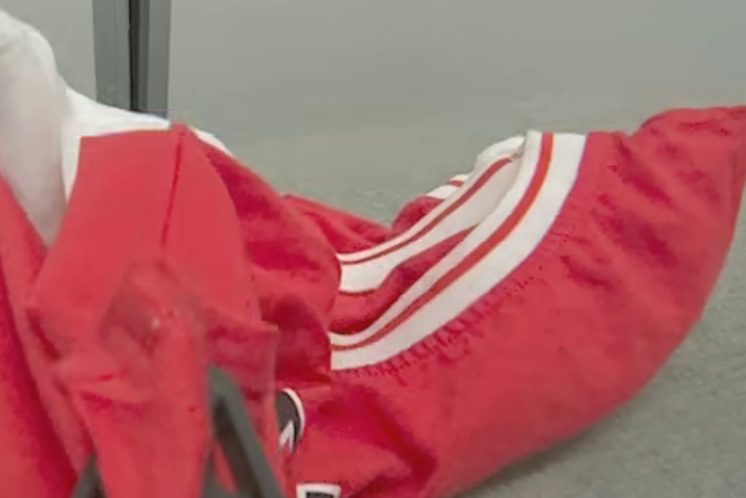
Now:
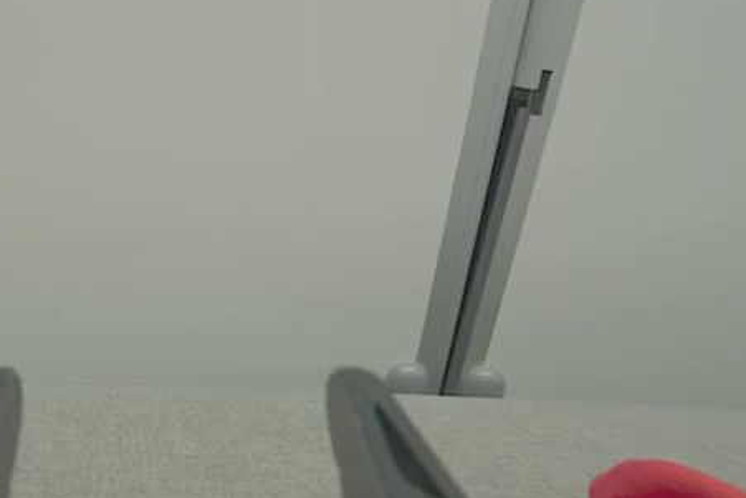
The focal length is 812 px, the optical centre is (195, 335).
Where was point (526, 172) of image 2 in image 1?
out of view
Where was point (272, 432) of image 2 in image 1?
out of view
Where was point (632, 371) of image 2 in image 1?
[318, 116]
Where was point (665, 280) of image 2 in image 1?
[331, 14]
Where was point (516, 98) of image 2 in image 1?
out of view
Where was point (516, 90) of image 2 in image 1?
out of view
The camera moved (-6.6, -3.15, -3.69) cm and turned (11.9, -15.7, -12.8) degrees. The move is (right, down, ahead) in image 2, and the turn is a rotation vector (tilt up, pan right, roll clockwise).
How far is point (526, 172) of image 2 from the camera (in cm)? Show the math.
Match in image 1: out of view, so can't triangulate
Depth by eye: about 66.0 cm
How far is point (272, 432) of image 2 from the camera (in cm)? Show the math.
Match in image 1: out of view, so can't triangulate
Depth by eye: about 39.0 cm
